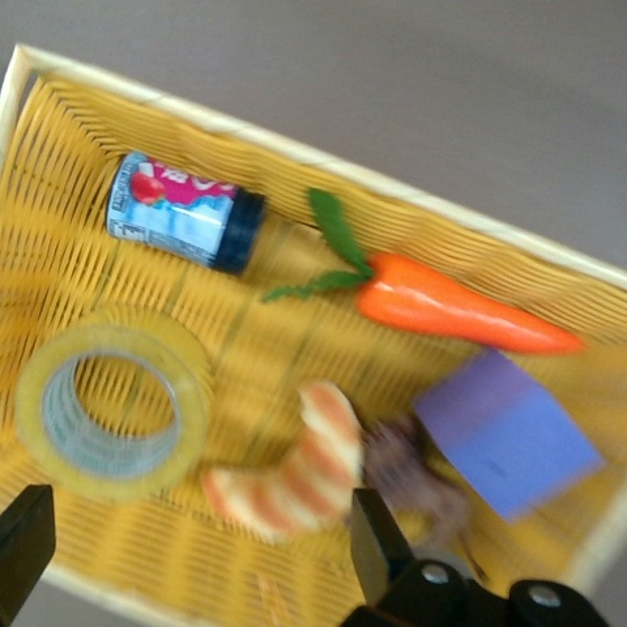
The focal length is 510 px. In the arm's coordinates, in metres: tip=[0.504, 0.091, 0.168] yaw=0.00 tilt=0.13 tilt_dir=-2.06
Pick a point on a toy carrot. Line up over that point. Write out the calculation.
Toy carrot: pixel (408, 297)
Where the gripper would land: (237, 347)
Gap right in the picture ≈ 0.097 m
Gap up in the picture ≈ 0.041 m
Picture right, in the arm's axes = (cos(yaw), sin(yaw)) = (cos(0.00), sin(0.00)) = (1.000, 0.000)
Picture up, in the arm's axes = (-sin(yaw), cos(yaw)) = (0.000, 1.000)
Move = gap right * picture right + gap up * picture up = 0.097 * (1.000, 0.000) + 0.041 * (0.000, 1.000) = (0.097, 0.041) m
Target = tip + move = (0.504, 0.091) + (0.097, 0.041) = (0.601, 0.132) m
Distance to move = sqrt(0.097^2 + 0.041^2) = 0.105 m
Lined up before the move (within 0.02 m)? 0.105 >= 0.02, so no
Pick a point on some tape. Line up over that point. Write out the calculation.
Tape: pixel (97, 463)
Where the gripper would land: (237, 347)
Gap right in the picture ≈ -0.086 m
Gap up in the picture ≈ -0.065 m
Picture right, in the arm's axes = (cos(yaw), sin(yaw)) = (cos(0.00), sin(0.00)) = (1.000, 0.000)
Picture up, in the arm's axes = (-sin(yaw), cos(yaw)) = (0.000, 1.000)
Move = gap right * picture right + gap up * picture up = -0.086 * (1.000, 0.000) + (-0.065) * (0.000, 1.000) = (-0.086, -0.065) m
Target = tip + move = (0.504, 0.091) + (-0.086, -0.065) = (0.418, 0.026) m
Distance to move = sqrt((-0.086)^2 + (-0.065)^2) = 0.108 m
Lined up before the move (within 0.02 m)? 0.108 >= 0.02, so no
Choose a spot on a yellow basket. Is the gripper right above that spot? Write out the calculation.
Yellow basket: pixel (154, 558)
Where the gripper would land: (237, 347)
Gap right in the picture ≈ -0.055 m
Gap up in the picture ≈ -0.137 m
Picture right, in the arm's axes = (cos(yaw), sin(yaw)) = (cos(0.00), sin(0.00)) = (1.000, 0.000)
Picture up, in the arm's axes = (-sin(yaw), cos(yaw)) = (0.000, 1.000)
Move = gap right * picture right + gap up * picture up = -0.055 * (1.000, 0.000) + (-0.137) * (0.000, 1.000) = (-0.055, -0.137) m
Target = tip + move = (0.504, 0.091) + (-0.055, -0.137) = (0.449, -0.046) m
Distance to move = sqrt((-0.055)^2 + (-0.137)^2) = 0.148 m
Lined up (within 0.02 m)? 0.148 >= 0.02, so no
